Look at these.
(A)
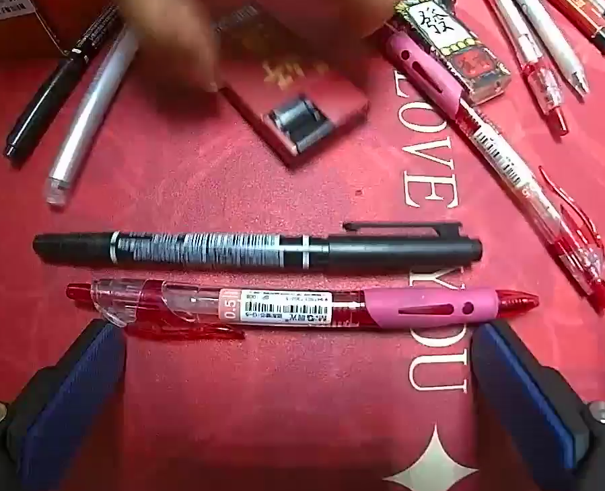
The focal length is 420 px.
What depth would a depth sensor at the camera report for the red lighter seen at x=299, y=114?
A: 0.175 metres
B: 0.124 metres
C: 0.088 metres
B: 0.124 metres
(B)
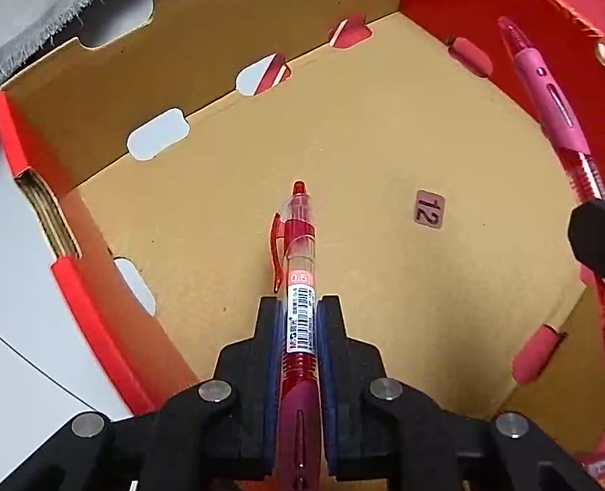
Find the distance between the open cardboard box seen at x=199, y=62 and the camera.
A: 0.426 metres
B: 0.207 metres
B: 0.207 metres
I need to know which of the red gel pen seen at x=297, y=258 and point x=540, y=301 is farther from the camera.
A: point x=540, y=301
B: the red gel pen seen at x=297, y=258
A: point x=540, y=301
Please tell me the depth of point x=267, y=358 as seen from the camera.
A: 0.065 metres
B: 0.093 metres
B: 0.093 metres
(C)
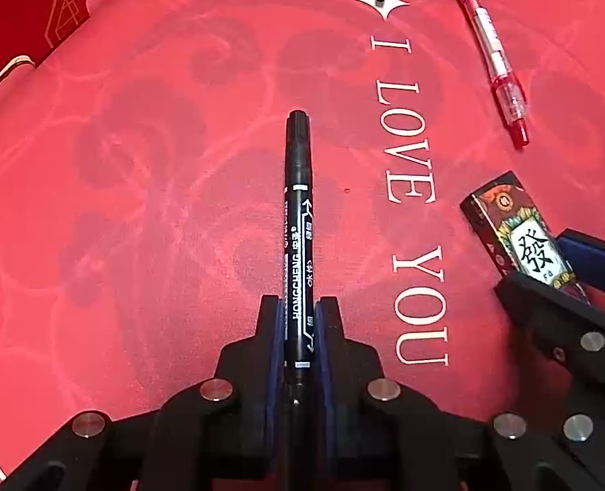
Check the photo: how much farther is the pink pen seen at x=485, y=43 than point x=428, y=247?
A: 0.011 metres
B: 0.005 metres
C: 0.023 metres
C: 0.023 metres
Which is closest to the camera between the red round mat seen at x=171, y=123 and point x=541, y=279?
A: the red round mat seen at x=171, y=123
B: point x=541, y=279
B: point x=541, y=279
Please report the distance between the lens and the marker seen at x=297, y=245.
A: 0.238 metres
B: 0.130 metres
B: 0.130 metres
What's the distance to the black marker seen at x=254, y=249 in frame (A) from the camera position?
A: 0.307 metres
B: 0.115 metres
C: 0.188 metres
B: 0.115 metres
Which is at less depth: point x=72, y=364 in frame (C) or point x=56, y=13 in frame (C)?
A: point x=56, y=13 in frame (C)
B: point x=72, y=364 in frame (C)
B: point x=72, y=364 in frame (C)
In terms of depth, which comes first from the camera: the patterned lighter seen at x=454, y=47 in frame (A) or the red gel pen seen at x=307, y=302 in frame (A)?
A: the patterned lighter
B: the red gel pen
B: the red gel pen
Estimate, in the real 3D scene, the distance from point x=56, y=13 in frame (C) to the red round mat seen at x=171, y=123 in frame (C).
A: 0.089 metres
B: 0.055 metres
A: 0.089 metres
